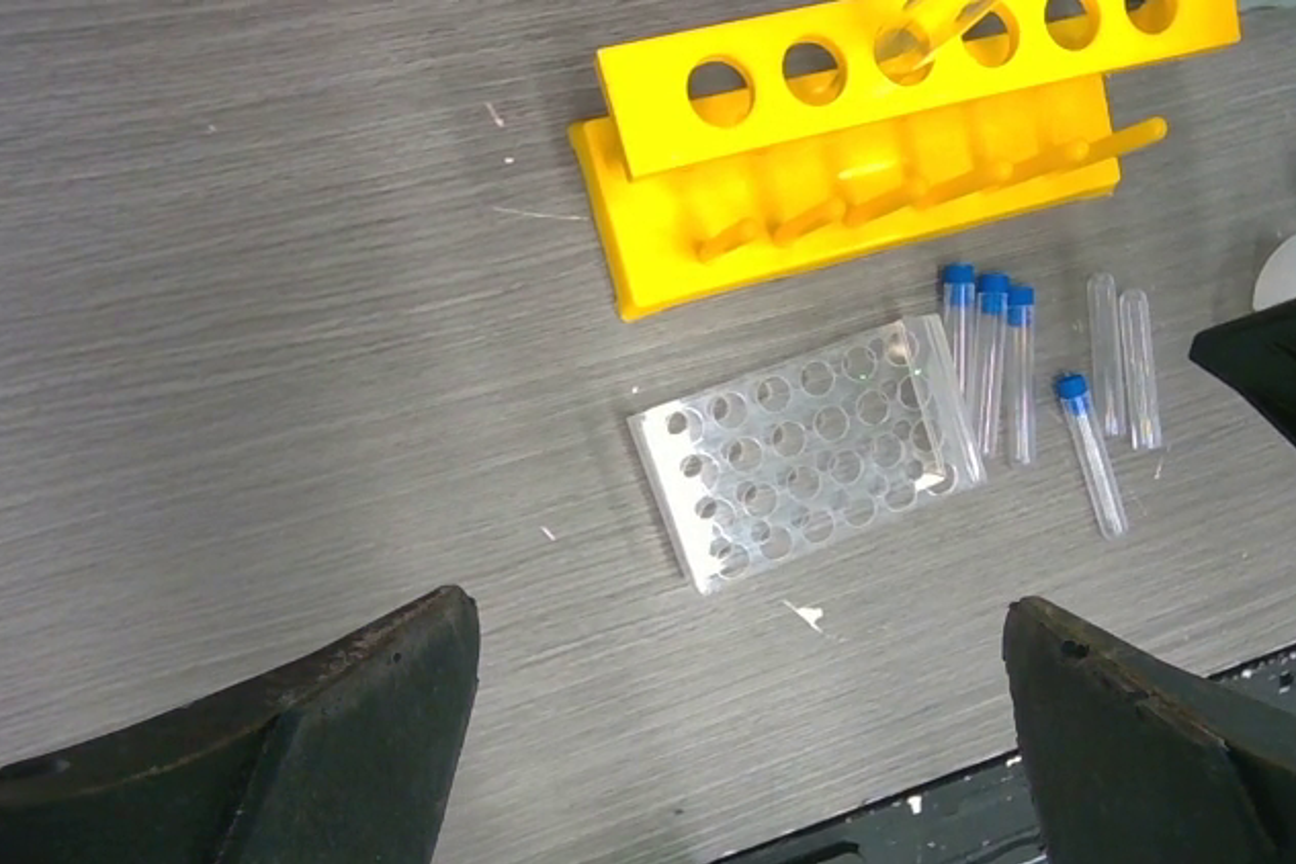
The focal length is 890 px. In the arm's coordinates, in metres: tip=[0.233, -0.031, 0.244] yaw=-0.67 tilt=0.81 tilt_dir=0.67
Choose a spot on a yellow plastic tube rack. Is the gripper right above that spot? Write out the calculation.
Yellow plastic tube rack: at (768, 179)
Going straight down, the gripper lands at: (617, 491)
Error right in the image ≈ 0.061 m
Error up in the image ≈ 0.127 m
Image right, in the arm's axes = (cos(yaw), sin(yaw)) = (cos(-0.67), sin(-0.67)) = (0.784, -0.621)
Image up, in the arm's axes = (-sin(yaw), cos(yaw)) = (0.621, 0.784)
Move = error right × image right + error up × image up = 0.061 × (0.784, -0.621) + 0.127 × (0.621, 0.784) = (0.127, 0.062) m
Goal = tip + move = (0.233, -0.031) + (0.127, 0.062) = (0.360, 0.031) m
Distance to move = √(0.127² + 0.062²) = 0.141 m
Lined up (within 0.02 m)? 0.141 ≥ 0.02, so no
